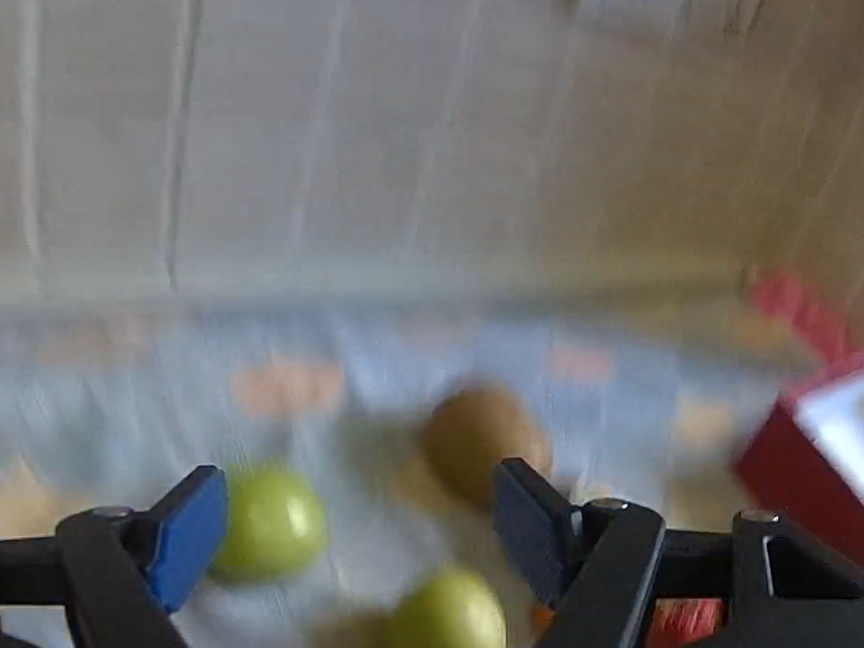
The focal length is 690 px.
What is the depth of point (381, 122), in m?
0.364
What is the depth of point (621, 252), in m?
0.507
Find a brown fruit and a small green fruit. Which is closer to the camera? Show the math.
Brown fruit: pixel (479, 424), depth ≈ 30.5 cm
Small green fruit: pixel (273, 512), depth ≈ 24.8 cm
Comparison: 24.8 < 30.5
Answer: small green fruit
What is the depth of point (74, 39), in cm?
27.5
